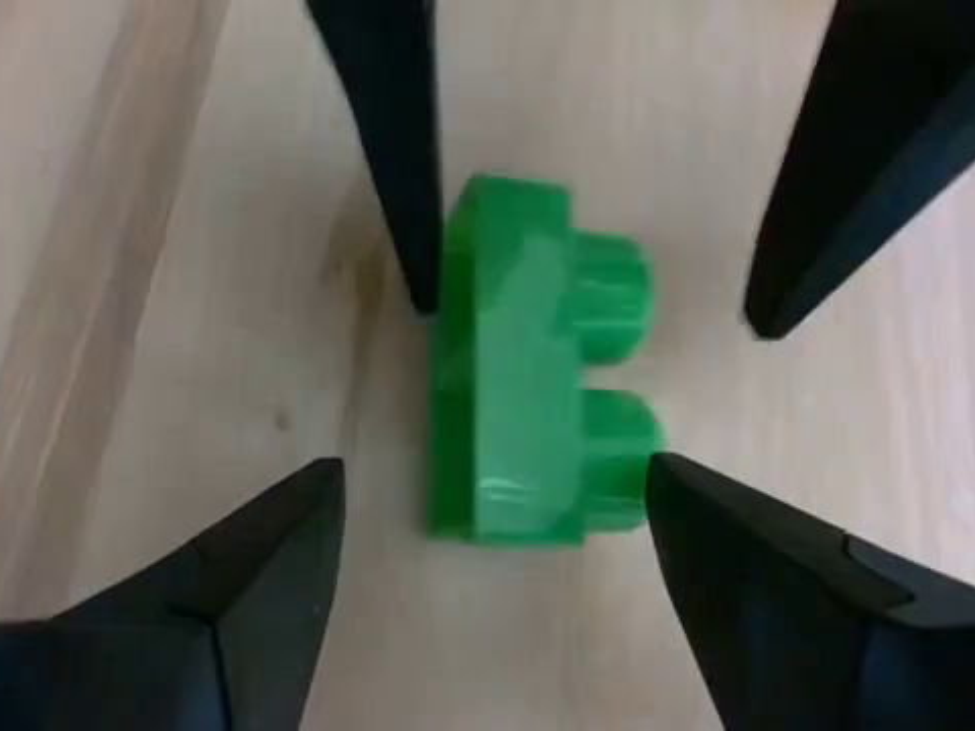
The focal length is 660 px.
How far would the fingers have to move in a straight line to touch the small green block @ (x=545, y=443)? (Unit: metres)
0.01 meters

